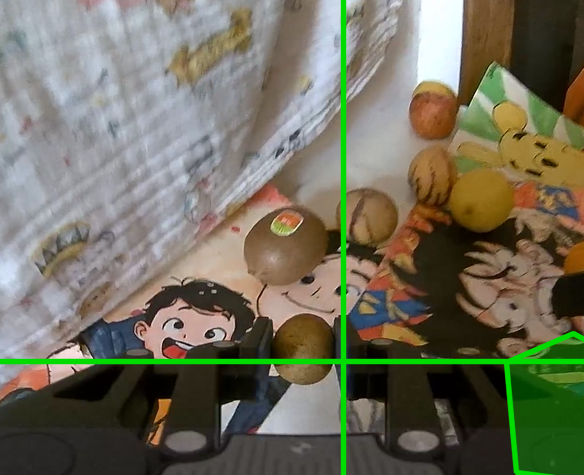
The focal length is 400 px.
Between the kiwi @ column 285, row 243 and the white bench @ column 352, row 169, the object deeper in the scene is the white bench.
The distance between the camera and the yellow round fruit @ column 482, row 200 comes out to 30.1cm.
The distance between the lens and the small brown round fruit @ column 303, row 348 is 13.7cm.
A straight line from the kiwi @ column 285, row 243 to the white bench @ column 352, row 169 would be 18.9cm long.
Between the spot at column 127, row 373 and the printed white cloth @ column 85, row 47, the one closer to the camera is the spot at column 127, row 373.
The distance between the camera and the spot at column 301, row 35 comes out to 30.0cm.
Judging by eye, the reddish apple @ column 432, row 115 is 46.0cm from the camera.
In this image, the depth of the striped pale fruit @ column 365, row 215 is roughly 30.2cm.
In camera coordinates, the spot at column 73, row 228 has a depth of 18.5cm.
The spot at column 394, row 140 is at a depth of 48.0cm.
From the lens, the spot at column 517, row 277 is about 27.4cm away.
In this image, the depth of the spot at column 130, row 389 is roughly 7.7cm.
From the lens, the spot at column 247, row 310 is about 27.1cm away.
